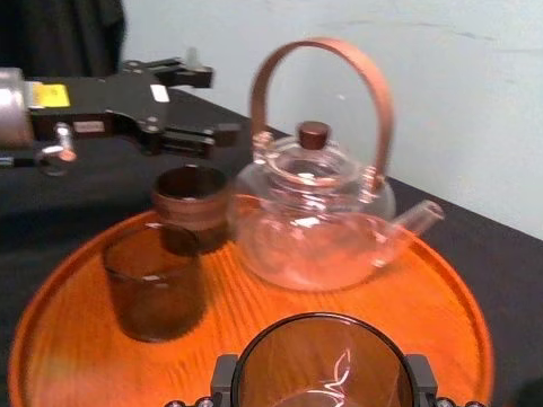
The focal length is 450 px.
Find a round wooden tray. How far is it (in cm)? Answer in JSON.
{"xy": [92, 388], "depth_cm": 28.2}
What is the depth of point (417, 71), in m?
0.503
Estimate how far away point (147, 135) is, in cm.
33.6
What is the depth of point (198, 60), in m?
0.772
